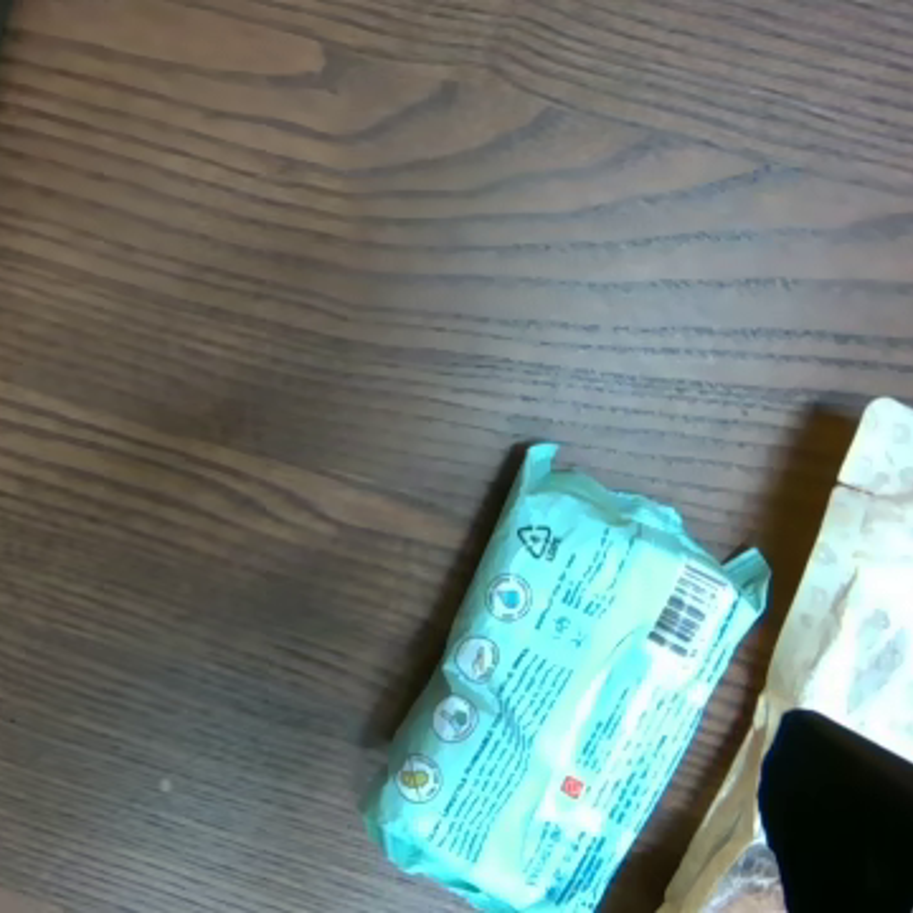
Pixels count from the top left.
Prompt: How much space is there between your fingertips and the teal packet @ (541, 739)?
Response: From the end effector fingertips to the teal packet it is 14.9 centimetres.

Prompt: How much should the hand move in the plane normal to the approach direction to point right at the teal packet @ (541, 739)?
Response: The sideways and vertical offset from the gripper's axis to the teal packet @ (541, 739) is 5.3 centimetres right and 9.8 centimetres down.

